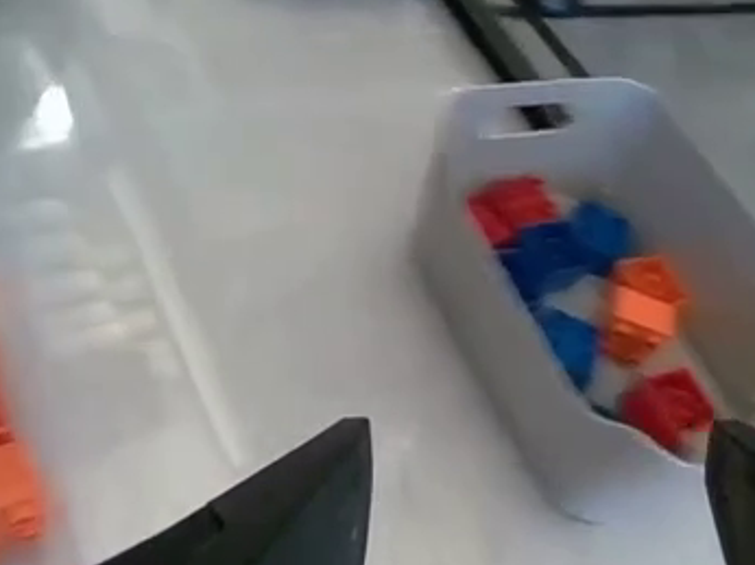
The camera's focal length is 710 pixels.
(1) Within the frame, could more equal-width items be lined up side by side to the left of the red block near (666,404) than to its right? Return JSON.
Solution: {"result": "yes"}
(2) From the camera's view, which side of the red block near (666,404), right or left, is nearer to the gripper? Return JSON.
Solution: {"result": "left"}
